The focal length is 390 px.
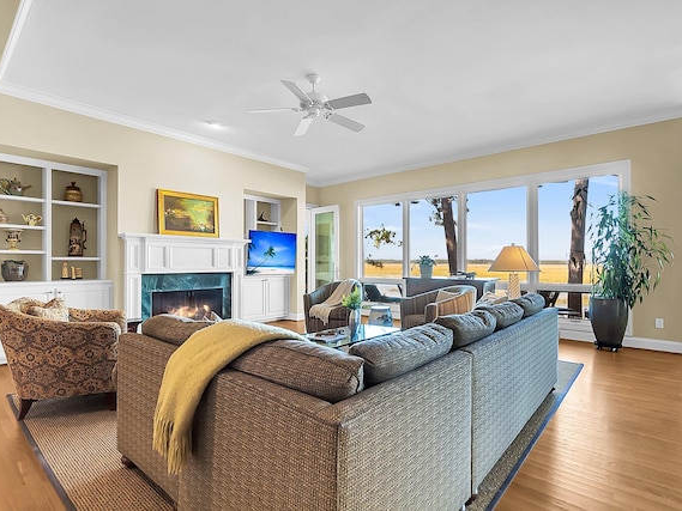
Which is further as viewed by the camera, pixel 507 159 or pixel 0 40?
pixel 507 159

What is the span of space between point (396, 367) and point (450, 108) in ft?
12.5

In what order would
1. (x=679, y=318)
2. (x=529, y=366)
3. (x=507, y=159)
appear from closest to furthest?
(x=529, y=366), (x=679, y=318), (x=507, y=159)

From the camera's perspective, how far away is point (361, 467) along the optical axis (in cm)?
106

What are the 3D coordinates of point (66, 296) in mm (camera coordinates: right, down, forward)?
(-3155, 469, 4544)

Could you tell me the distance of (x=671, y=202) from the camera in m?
4.46

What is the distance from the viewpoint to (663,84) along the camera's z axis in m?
3.77

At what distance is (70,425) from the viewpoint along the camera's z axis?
2.62 metres

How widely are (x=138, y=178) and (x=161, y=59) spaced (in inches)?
79.6

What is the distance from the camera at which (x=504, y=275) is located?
6089 millimetres

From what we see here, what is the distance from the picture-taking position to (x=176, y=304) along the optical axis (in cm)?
540

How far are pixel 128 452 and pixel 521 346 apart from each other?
2244 millimetres

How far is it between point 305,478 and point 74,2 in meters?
3.28

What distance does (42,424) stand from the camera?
2.64 meters

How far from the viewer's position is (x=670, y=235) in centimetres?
445

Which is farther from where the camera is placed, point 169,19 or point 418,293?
point 418,293

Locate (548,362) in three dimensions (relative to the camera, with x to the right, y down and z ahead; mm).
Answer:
(1582, 813, 2948)

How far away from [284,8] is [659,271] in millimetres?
4873

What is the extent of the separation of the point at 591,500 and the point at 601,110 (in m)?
4.26

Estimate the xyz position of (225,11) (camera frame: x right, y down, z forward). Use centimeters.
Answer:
(-80, -170, 272)

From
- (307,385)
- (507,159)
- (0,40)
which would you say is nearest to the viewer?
(307,385)

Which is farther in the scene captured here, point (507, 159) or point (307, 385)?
point (507, 159)

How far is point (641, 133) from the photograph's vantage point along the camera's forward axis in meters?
4.64
